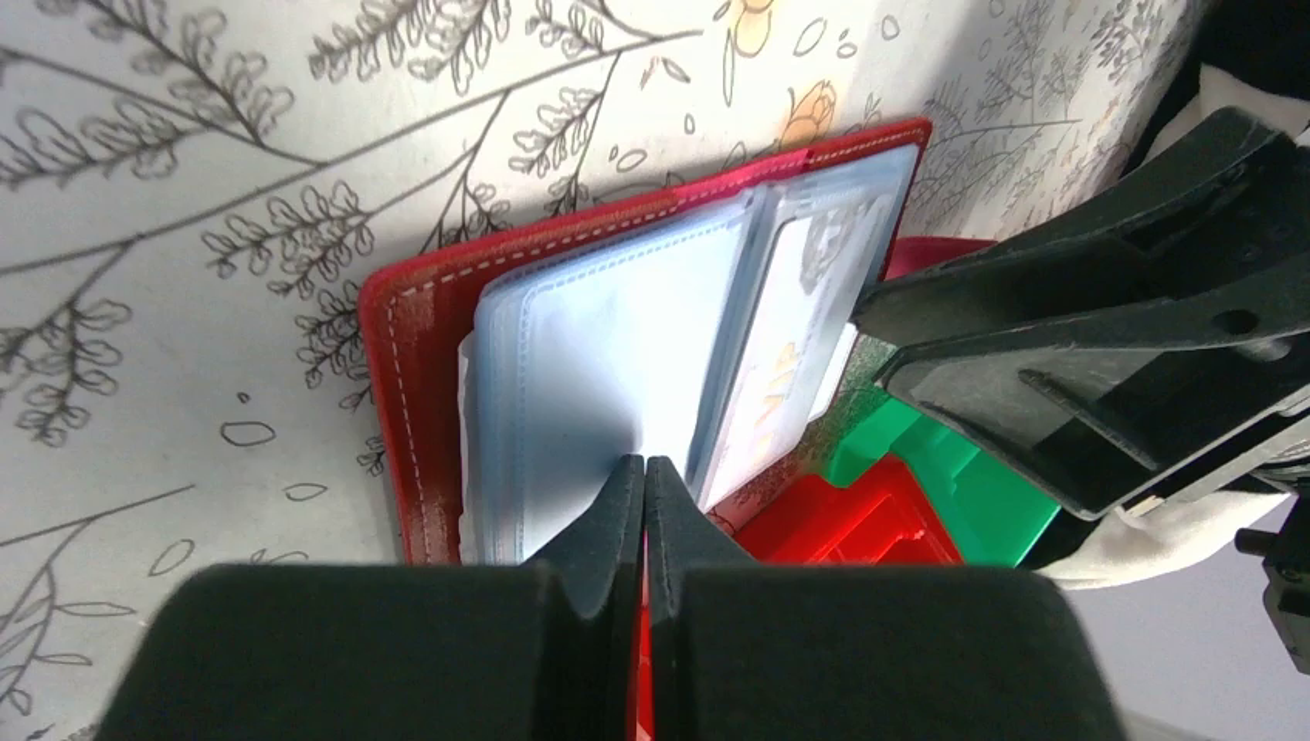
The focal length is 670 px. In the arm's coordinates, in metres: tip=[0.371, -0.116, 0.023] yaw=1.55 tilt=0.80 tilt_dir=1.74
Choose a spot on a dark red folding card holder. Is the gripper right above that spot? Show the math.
Dark red folding card holder: pixel (420, 294)
Going straight down, the gripper lands at: (616, 436)
Gap right in the image ≈ -0.037 m
Gap up in the image ≈ 0.060 m
Image right, in the arm's axes = (cos(yaw), sin(yaw)) = (cos(1.55), sin(1.55)) = (0.021, 1.000)
Image up, in the arm's axes = (-sin(yaw), cos(yaw)) = (-1.000, 0.021)
Move = gap right × image right + gap up × image up = -0.037 × (0.021, 1.000) + 0.060 × (-1.000, 0.021) = (-0.061, -0.036) m
Goal = tip + move = (0.371, -0.116) + (-0.061, -0.036) = (0.310, -0.152) m
Length of the move = √((-0.061)² + (-0.036)²) = 0.071 m
Lined up (within 0.02 m)? 0.071 ≥ 0.02, so no
